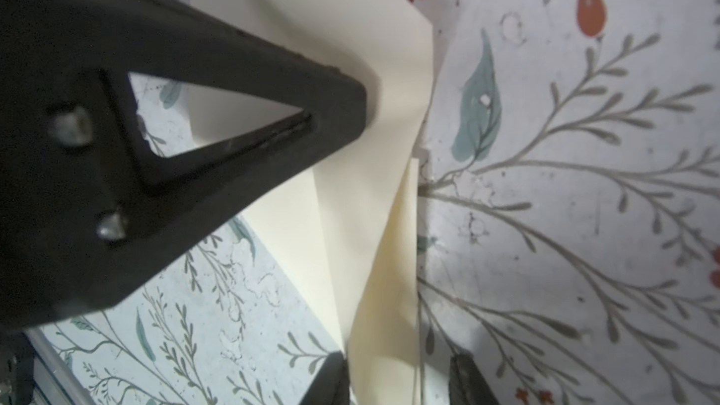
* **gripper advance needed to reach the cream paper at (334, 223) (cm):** 3.6
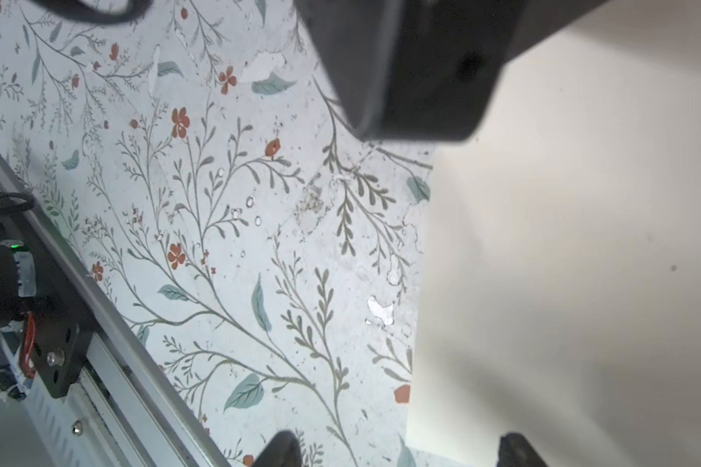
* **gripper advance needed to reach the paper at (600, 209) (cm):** 5.4
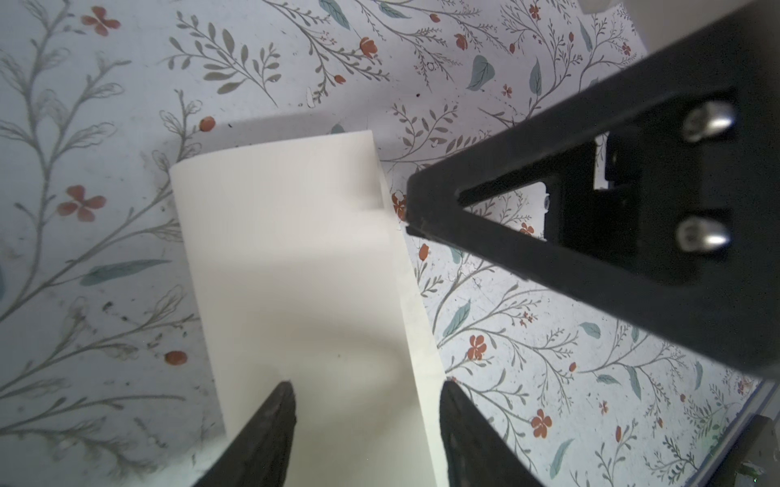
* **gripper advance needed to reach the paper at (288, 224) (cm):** 4.3
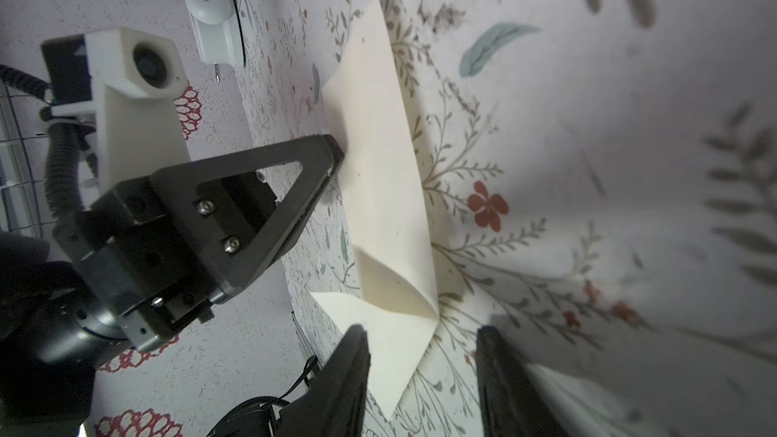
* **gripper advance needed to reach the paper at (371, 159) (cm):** 6.7
